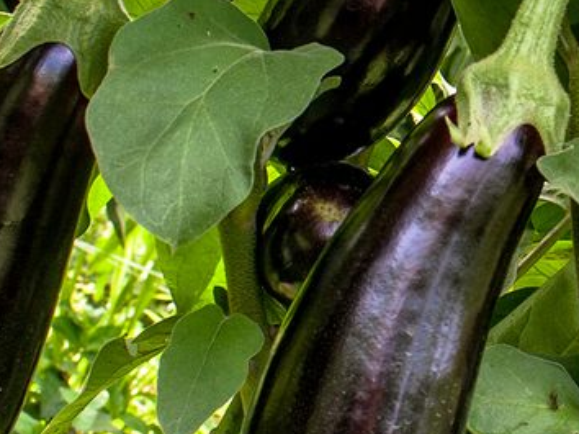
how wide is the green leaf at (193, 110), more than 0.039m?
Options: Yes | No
Yes
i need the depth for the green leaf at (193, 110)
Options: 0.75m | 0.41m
0.75m
